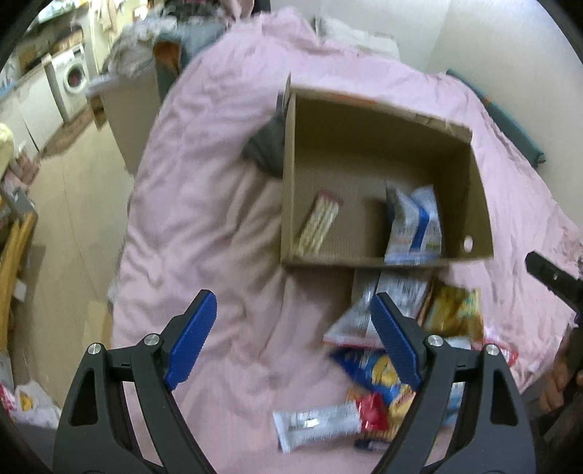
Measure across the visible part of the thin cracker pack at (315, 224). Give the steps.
Physical span ~ 3.3 cm
Opposite edges: (306, 219), (329, 231)
Span in the image = sqrt((329 - 306)**2 + (231 - 219)**2) = 26 px
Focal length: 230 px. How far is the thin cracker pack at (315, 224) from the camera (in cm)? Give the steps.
Distance = focal length * physical span / span in the image = 230 * 3.3 / 26 = 29.2 cm
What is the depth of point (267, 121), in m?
0.390
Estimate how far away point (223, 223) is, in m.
0.281
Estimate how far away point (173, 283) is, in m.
0.214
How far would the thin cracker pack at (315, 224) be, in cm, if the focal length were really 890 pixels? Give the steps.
Distance = focal length * physical span / span in the image = 890 * 3.3 / 26 = 113.0 cm
